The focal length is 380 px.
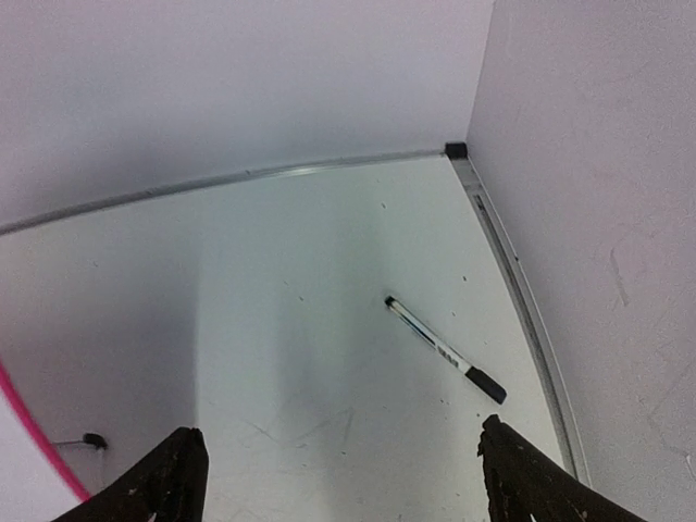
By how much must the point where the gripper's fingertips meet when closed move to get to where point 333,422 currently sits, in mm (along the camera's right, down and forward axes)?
(-8, 81, 197)

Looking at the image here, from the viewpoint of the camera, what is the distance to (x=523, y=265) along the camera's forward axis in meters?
0.365

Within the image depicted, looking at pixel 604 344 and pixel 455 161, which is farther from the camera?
pixel 455 161

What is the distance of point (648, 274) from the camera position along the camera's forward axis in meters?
0.196

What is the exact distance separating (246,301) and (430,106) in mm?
324

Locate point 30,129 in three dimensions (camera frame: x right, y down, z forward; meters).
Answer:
(-0.416, -0.178, 0.363)

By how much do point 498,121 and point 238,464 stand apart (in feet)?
1.442

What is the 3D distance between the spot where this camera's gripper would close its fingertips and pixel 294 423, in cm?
21.8

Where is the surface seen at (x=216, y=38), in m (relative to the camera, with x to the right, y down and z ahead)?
(-0.130, -0.236, 0.333)

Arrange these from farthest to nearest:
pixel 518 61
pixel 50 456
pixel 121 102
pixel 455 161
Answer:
pixel 455 161 → pixel 121 102 → pixel 518 61 → pixel 50 456

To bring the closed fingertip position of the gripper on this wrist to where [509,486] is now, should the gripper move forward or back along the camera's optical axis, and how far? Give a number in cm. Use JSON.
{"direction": "back", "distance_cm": 1.9}

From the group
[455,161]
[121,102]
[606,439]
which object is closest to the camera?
[606,439]

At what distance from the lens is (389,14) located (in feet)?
1.097

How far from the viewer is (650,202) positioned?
186 millimetres

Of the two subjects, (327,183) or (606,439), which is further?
(327,183)

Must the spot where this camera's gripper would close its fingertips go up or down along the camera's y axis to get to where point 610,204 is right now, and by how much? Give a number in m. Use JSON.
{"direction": "up", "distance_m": 0.094}

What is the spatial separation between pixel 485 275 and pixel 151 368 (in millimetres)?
346

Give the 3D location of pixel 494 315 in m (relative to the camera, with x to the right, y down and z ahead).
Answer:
(0.148, 0.052, 0.338)

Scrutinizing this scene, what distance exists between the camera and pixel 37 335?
34.5 centimetres

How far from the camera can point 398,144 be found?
0.485 m

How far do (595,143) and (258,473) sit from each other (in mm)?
374

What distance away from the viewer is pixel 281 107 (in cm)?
41.8

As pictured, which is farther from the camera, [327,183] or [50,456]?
[327,183]

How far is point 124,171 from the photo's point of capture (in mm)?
456

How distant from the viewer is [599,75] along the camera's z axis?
206 millimetres

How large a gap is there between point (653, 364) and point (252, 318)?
342 millimetres

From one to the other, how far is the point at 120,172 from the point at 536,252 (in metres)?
0.533
